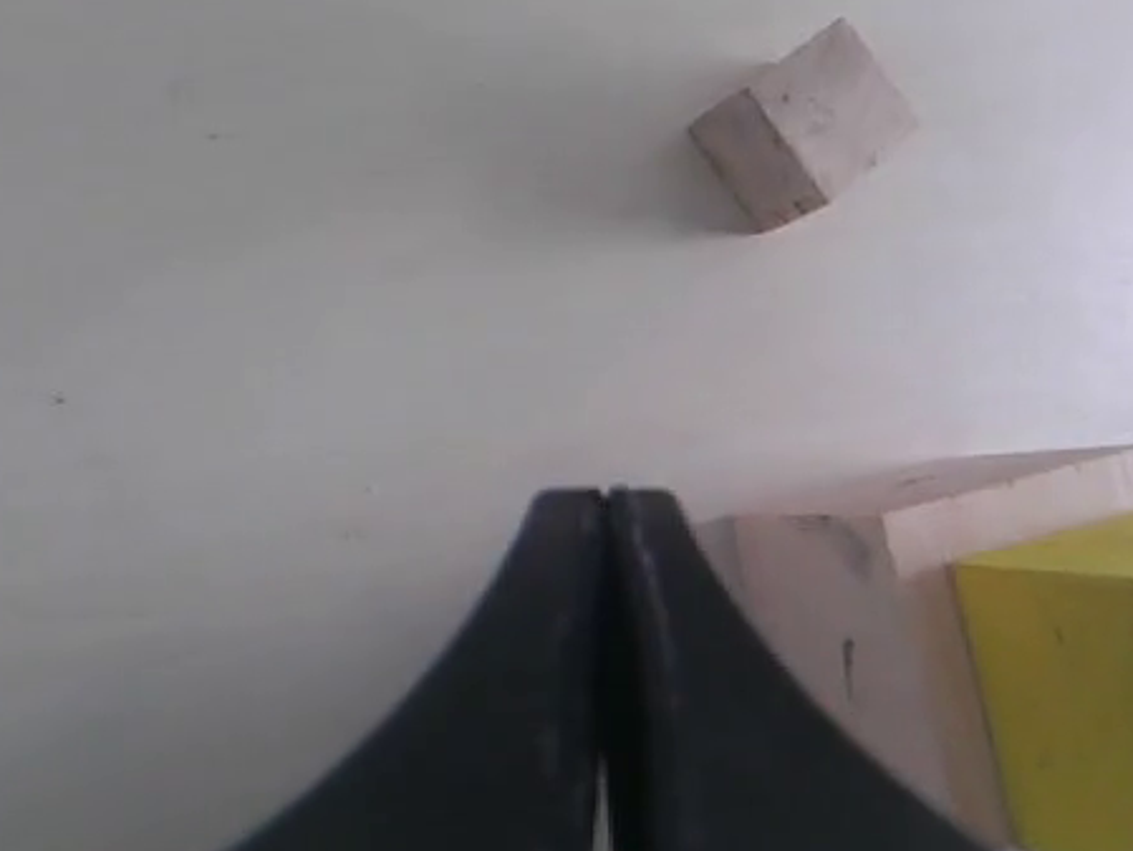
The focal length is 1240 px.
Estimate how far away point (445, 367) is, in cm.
32.5
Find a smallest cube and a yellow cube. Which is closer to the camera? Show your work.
Smallest cube: pixel (818, 117), depth ≈ 33.4 cm
Yellow cube: pixel (1109, 799), depth ≈ 23.5 cm
Depths: 23.5 < 33.4
Closer: yellow cube
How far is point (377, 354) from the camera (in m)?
0.32
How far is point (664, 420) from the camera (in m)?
0.34
